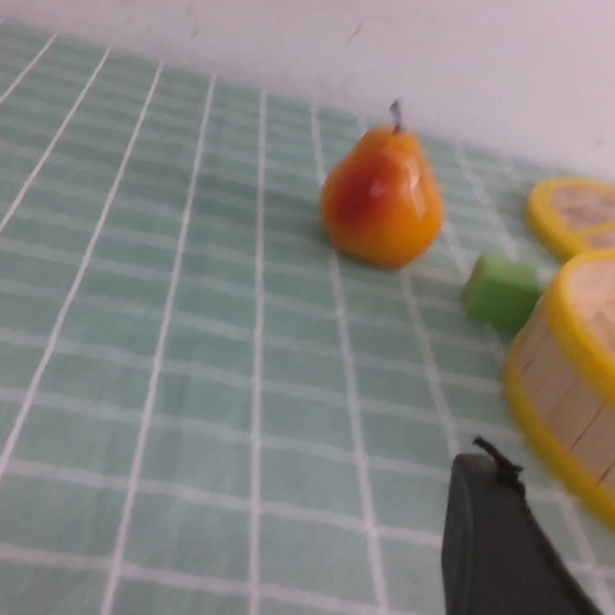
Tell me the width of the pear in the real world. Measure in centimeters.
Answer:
approx. 7.2 cm
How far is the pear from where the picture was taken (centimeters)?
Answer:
approx. 43.3 cm
